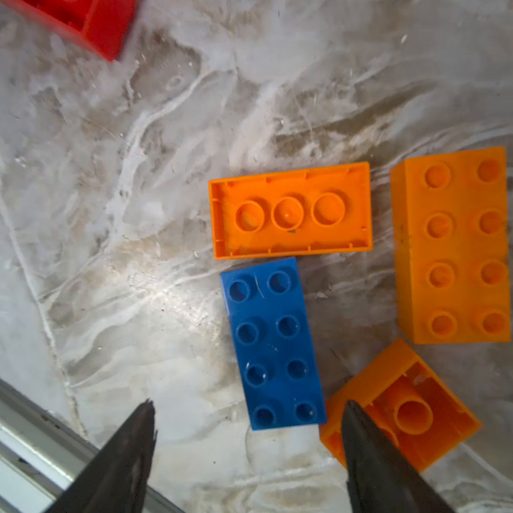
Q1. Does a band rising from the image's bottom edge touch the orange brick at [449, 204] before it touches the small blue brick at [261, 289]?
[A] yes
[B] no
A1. [B]

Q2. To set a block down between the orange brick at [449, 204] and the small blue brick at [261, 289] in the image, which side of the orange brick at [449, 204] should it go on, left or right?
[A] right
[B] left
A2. [B]

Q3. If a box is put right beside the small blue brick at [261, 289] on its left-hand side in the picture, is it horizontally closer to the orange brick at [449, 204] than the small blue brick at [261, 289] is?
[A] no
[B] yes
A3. [A]

